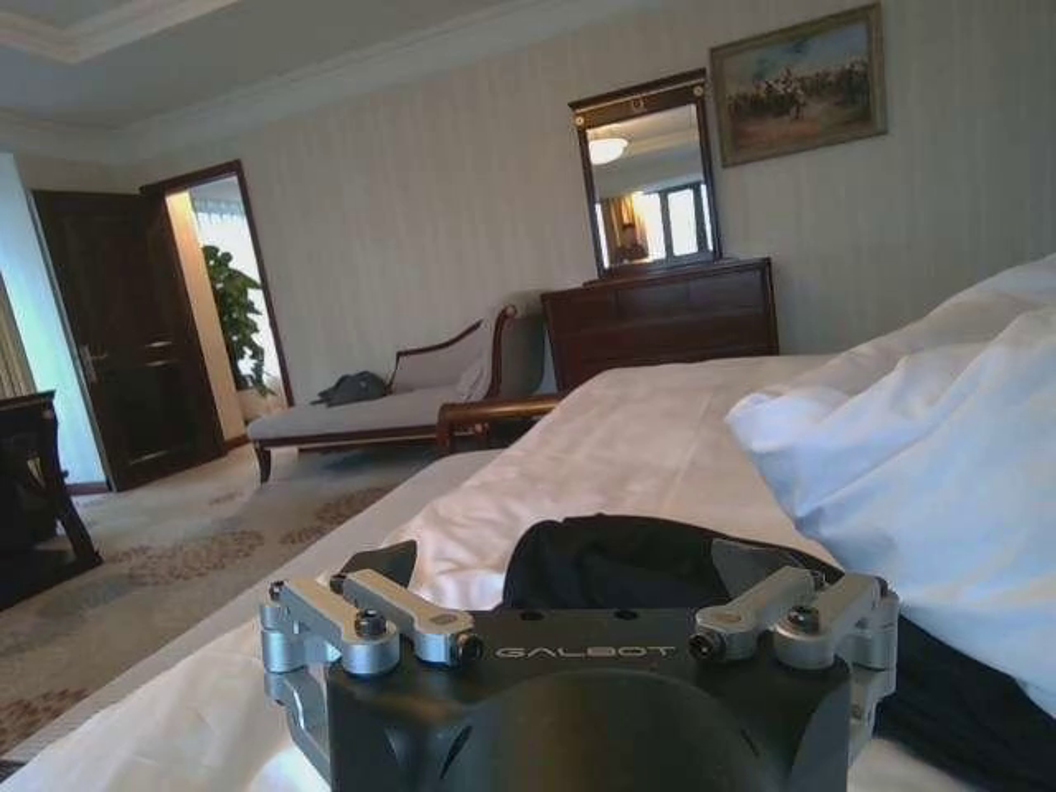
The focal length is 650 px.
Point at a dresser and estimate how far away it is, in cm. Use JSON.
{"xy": [710, 312], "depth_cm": 307.6}
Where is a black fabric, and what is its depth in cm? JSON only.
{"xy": [959, 713], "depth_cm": 34.6}
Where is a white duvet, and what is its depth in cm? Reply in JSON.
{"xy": [639, 444], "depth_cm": 107.6}
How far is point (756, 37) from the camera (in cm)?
314.3
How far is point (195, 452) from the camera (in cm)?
454.5
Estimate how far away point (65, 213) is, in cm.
389.9
